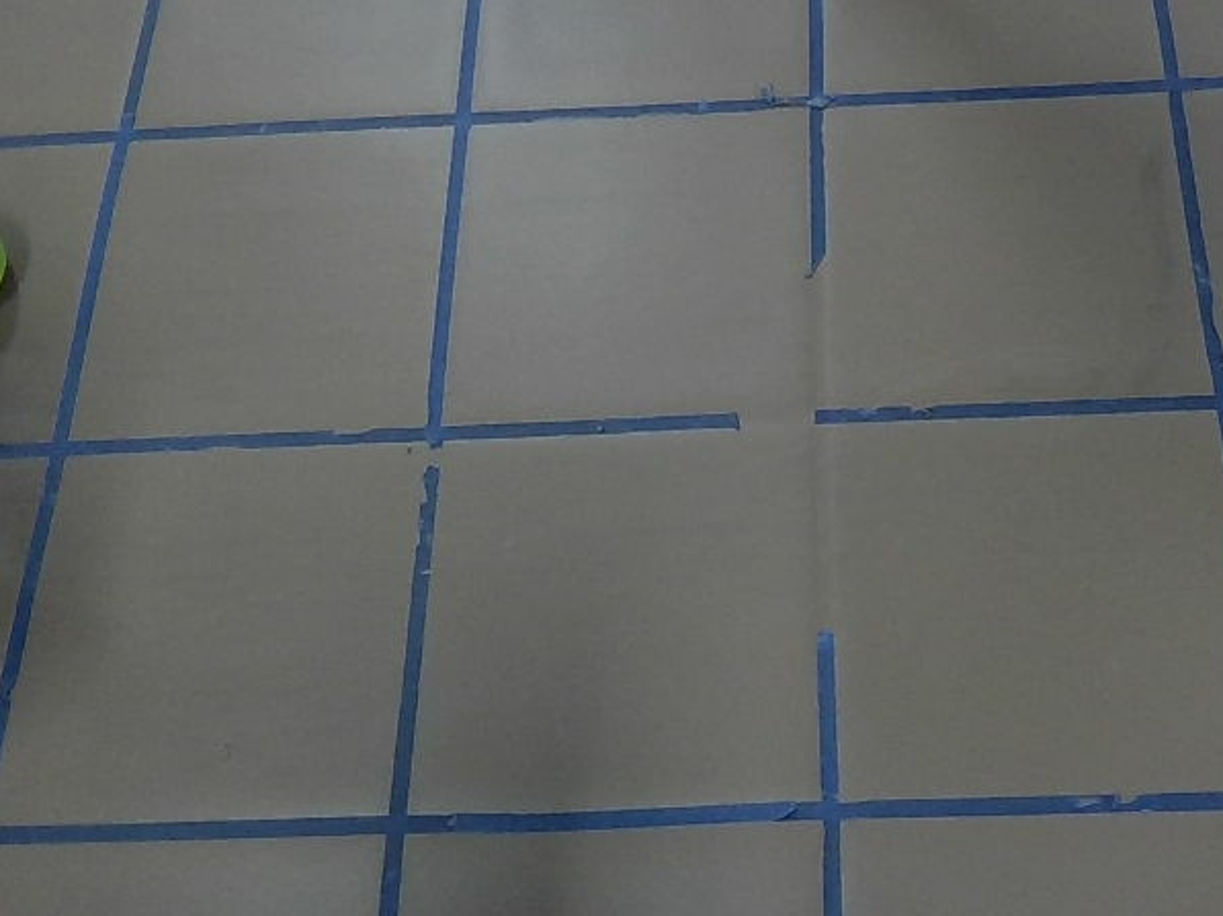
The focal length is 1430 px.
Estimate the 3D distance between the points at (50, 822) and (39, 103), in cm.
52.2
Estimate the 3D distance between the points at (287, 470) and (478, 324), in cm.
14.9
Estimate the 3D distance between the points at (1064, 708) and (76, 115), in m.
0.790
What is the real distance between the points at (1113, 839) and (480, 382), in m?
0.468
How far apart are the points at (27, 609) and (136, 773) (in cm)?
13.5
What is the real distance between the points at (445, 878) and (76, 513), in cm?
33.5
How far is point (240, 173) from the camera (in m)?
0.987
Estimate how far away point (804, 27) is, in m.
1.008
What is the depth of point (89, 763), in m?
0.820
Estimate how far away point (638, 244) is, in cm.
94.3
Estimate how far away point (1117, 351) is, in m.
0.895
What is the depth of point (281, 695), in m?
0.830
